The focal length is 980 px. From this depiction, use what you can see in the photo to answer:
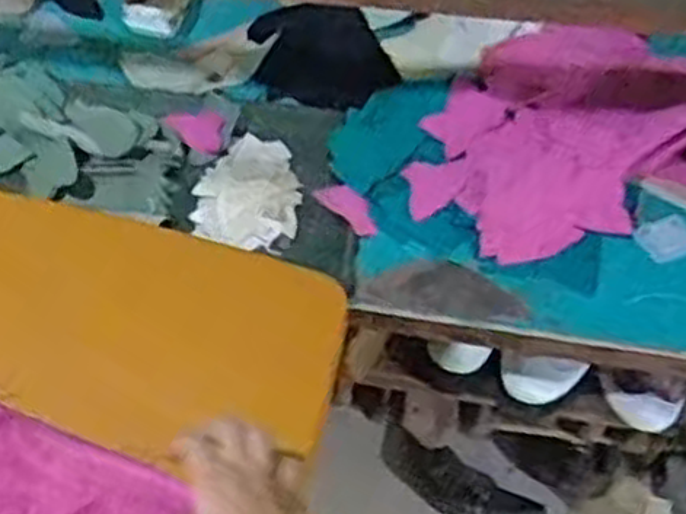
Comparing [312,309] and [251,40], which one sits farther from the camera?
[251,40]

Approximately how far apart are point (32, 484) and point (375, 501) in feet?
2.789

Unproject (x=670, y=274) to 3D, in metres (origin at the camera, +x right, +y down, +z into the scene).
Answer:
(0.299, 0.020, 0.989)

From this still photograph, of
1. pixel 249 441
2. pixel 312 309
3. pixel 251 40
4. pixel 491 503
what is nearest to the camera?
pixel 249 441

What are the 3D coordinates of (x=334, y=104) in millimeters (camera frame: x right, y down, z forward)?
(-15, -166, 1107)

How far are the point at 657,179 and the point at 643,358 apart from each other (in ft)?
0.617

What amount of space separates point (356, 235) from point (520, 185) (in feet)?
0.552

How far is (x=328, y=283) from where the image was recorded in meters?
0.847

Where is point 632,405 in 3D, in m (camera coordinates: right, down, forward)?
(0.303, 0.162, 1.111)

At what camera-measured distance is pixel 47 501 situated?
24.95 inches

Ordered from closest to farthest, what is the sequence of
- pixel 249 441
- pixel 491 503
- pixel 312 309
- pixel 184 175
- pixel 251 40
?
pixel 249 441
pixel 312 309
pixel 184 175
pixel 251 40
pixel 491 503

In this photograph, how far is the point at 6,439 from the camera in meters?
0.659

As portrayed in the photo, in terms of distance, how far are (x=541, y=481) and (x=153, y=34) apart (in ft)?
2.863

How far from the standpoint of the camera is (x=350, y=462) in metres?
1.428

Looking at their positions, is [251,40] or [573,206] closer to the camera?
[573,206]

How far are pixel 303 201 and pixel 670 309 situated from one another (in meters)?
0.351

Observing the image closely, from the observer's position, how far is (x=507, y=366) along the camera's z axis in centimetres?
108.8

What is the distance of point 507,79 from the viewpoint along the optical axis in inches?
42.12

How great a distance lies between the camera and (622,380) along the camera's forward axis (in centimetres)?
108.8

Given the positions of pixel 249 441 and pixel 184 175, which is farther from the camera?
pixel 184 175

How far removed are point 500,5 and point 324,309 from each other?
28.3 cm

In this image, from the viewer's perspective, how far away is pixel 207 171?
1.000 m

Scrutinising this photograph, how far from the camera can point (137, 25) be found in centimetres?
112.6
